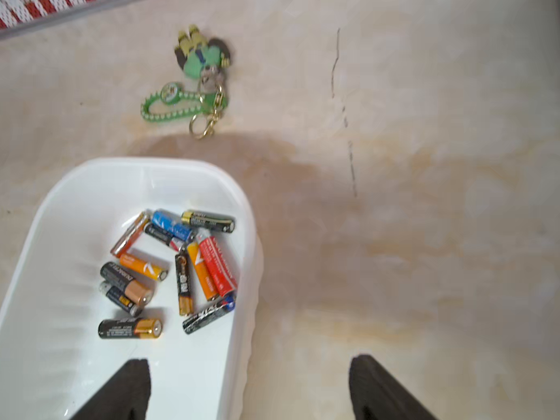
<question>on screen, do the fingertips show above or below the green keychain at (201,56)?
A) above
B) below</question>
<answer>B</answer>
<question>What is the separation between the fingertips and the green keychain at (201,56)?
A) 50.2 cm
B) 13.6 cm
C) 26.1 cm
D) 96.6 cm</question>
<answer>C</answer>
